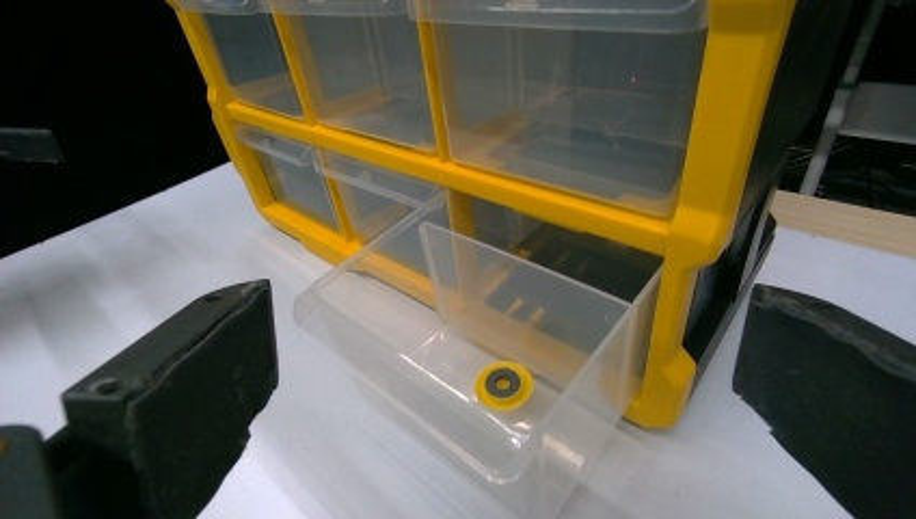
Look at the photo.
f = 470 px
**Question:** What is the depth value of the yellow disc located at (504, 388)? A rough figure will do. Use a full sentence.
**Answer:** In camera coordinates, the yellow disc located at (504, 388) has a depth of 24 centimeters.

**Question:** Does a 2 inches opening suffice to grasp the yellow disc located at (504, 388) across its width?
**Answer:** yes

